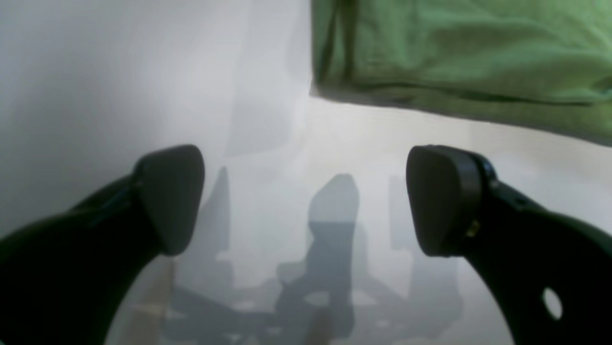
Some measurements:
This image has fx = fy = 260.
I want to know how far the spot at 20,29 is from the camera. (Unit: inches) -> around 4.8 in
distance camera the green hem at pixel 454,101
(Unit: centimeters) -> around 16.1 cm
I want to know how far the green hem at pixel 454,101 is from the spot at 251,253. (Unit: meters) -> around 0.152 m
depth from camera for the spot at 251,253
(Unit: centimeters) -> around 14.3 cm
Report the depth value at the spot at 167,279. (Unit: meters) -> around 0.137 m
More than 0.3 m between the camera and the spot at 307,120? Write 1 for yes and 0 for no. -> 0
